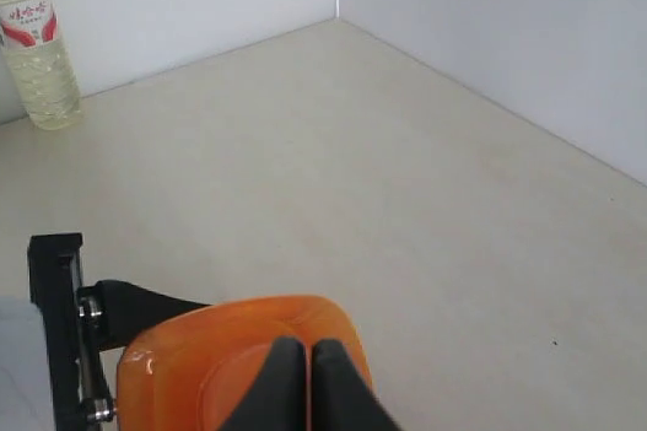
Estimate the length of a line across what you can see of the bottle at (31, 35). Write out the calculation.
Actual span ≈ 6.1 cm
Edge pixels: (3, 47), (58, 26)
Apparent span = sqrt((58 - 3)^2 + (47 - 26)^2) = 59 px
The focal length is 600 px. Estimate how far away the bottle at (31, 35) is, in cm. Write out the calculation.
Distance from the camera = focal length * actual span / apparent span = 600 * 6.1 / 59 = 62.0 cm
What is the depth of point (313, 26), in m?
1.017
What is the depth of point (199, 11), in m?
0.806
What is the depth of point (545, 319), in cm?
50.3
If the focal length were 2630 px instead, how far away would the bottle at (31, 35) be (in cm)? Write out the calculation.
Distance from the camera = focal length * actual span / apparent span = 2630 * 6.1 / 59 = 271.9 cm
